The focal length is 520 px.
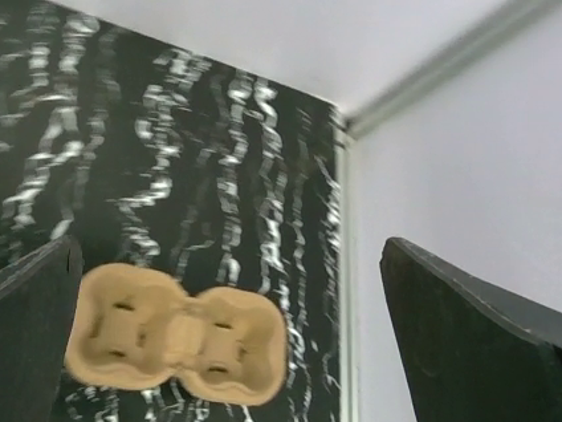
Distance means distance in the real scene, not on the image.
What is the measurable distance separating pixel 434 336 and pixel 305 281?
1.777ft

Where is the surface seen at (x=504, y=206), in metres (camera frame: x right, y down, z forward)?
(0.231, -0.006, 0.560)

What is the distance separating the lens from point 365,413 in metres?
0.64

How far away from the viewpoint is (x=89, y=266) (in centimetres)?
52.3

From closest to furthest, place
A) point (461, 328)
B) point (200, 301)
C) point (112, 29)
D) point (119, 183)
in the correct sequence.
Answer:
point (461, 328), point (200, 301), point (119, 183), point (112, 29)

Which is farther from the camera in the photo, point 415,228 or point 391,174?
point 391,174

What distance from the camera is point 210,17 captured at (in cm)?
62.1

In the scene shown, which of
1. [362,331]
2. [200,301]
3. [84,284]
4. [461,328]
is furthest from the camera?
[362,331]

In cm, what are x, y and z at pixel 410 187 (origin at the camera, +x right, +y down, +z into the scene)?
(16.5, -3.1, 68.4)

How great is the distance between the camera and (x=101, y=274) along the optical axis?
0.46 m

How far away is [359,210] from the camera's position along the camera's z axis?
2.434ft

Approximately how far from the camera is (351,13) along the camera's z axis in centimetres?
61.3

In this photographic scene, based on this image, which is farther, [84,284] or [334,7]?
[334,7]

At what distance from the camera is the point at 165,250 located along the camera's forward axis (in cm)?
57.1

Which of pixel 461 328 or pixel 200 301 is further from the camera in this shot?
pixel 200 301

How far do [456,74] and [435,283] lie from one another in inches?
23.72

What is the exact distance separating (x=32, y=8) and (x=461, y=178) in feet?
1.77

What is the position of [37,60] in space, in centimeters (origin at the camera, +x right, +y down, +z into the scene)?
(-27.7, -17.1, 56.0)

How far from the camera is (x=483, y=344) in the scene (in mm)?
94

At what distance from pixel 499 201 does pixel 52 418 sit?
49.1 centimetres

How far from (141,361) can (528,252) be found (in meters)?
0.39

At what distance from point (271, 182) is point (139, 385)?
12.38 inches

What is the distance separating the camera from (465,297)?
102 millimetres
